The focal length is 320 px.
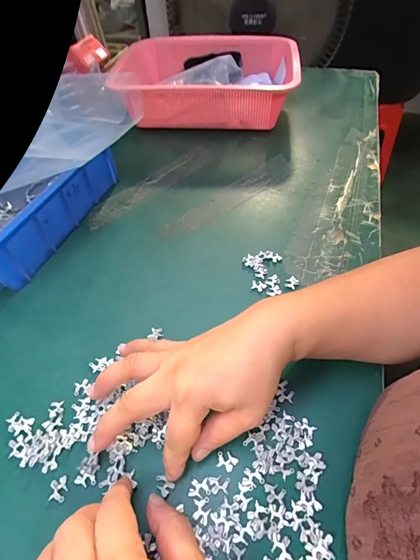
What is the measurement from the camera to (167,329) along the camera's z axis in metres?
0.319

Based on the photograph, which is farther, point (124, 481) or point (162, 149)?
point (162, 149)

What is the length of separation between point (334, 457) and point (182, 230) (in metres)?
0.287

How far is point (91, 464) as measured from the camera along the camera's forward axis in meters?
0.242

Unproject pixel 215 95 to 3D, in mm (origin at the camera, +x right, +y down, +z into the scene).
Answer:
(9, -272, 469)

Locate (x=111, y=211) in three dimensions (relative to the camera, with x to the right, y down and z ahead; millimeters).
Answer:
(-132, -92, 430)

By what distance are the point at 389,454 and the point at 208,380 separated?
0.114 metres

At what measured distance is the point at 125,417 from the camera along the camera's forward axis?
0.712 ft

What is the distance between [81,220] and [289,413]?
1.102ft

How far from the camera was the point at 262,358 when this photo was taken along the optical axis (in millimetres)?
210

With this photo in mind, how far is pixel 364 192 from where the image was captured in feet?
1.401

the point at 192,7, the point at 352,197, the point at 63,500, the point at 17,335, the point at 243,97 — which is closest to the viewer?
the point at 63,500

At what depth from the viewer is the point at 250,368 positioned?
0.682 ft

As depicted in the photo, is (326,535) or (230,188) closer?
(326,535)

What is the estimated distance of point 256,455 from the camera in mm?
244

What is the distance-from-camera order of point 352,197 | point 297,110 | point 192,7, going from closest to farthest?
point 352,197 → point 297,110 → point 192,7

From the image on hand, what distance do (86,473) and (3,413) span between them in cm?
9.6

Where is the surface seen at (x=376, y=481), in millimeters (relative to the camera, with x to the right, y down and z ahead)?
(99, 119, 189)

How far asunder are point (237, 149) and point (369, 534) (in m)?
0.479

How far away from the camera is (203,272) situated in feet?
1.197

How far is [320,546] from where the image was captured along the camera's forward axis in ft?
0.685

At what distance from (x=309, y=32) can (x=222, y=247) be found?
2.110 feet

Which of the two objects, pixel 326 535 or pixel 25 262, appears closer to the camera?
pixel 326 535
